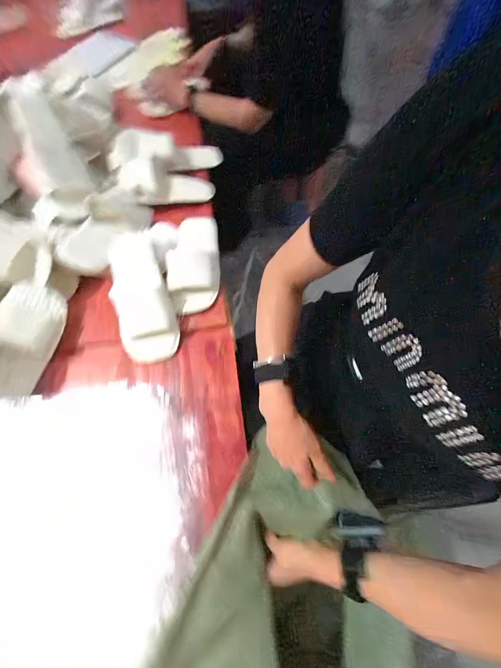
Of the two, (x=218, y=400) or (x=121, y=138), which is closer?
(x=218, y=400)

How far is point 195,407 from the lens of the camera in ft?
1.601

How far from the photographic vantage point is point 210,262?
22.07 inches

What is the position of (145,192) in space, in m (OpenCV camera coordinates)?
(-0.248, -0.335, 0.607)

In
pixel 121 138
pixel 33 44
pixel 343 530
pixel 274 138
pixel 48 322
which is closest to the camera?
pixel 343 530

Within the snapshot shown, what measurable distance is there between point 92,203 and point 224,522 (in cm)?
64.2

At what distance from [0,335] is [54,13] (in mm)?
1324

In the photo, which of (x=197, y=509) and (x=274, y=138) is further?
(x=274, y=138)

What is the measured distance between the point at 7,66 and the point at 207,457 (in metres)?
1.973

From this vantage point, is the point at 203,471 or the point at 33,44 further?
the point at 33,44

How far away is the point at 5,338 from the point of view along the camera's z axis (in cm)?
44.1

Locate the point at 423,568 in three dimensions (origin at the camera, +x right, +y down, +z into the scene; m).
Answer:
(0.198, 0.268, 0.292)

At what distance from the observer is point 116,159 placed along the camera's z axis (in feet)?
2.130

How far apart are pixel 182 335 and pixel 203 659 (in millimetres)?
488

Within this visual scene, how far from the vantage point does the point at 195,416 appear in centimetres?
48.2

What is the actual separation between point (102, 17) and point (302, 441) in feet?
4.741

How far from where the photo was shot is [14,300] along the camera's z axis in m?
0.448

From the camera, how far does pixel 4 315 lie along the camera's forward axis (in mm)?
438

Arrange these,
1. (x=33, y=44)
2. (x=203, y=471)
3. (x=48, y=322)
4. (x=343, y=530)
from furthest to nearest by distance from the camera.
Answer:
(x=33, y=44), (x=48, y=322), (x=203, y=471), (x=343, y=530)

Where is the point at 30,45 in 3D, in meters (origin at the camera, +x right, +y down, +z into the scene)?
(-0.941, -1.235, 1.094)

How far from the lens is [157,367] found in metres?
0.502

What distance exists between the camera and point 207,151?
2.306 ft

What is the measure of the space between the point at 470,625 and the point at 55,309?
2.348 ft
